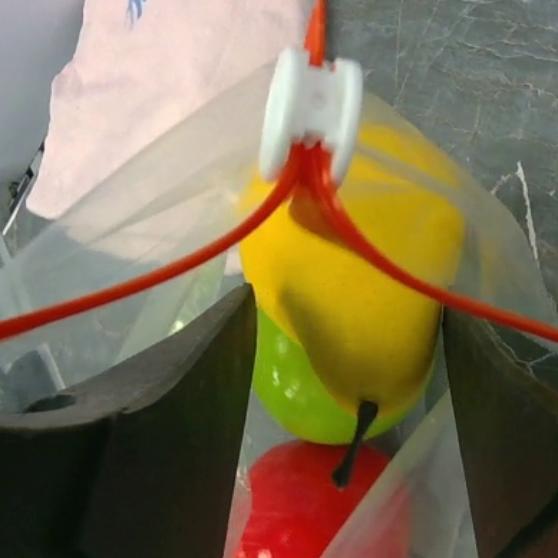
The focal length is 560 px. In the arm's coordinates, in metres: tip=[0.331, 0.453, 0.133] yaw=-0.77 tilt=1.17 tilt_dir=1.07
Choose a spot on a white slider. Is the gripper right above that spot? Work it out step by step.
White slider: at (313, 102)
Going straight down, the gripper lands at: (348, 293)
Gap right in the picture ≈ 0.019 m, ignoring height (the point only appears left of the landing spot because of the viewpoint)
Gap up in the picture ≈ 0.034 m
Picture right, in the arm's axes = (cos(yaw), sin(yaw)) = (cos(-0.77), sin(-0.77)) = (0.718, -0.696)
Picture up, in the arm's axes = (-sin(yaw), cos(yaw)) = (0.696, 0.718)
Move = gap right × picture right + gap up × picture up = 0.019 × (0.718, -0.696) + 0.034 × (0.696, 0.718) = (0.037, 0.011) m
Target = tip + move = (0.331, 0.453) + (0.037, 0.011) = (0.368, 0.464) m
Distance to move = √(0.037² + 0.011²) = 0.039 m
Lined up (within 0.02 m)? 0.039 ≥ 0.02, so no
